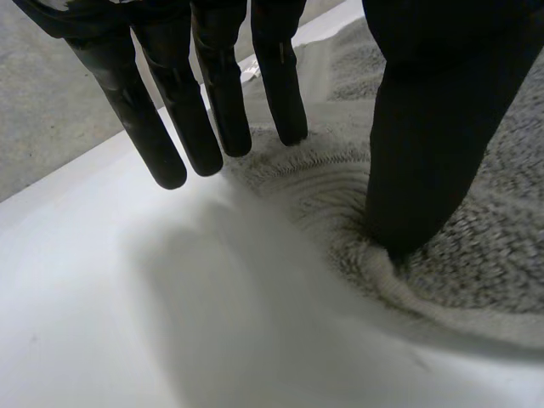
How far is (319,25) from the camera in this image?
604mm

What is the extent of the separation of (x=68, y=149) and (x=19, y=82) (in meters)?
0.097

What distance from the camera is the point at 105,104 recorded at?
486 mm

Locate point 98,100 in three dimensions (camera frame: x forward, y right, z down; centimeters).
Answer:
(47.9, -25.3, -15.4)

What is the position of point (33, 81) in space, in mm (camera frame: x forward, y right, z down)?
(430, -311, -164)

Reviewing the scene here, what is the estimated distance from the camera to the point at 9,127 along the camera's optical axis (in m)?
0.426

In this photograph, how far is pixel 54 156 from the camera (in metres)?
0.463

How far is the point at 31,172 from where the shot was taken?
450 millimetres

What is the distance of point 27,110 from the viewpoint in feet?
1.420

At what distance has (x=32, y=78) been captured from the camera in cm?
42.9

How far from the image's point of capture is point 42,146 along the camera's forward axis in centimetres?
45.1

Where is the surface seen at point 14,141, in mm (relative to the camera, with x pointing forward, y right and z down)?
(431, -338, -85)

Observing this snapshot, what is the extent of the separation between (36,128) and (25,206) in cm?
13.4

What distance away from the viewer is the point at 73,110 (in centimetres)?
46.4
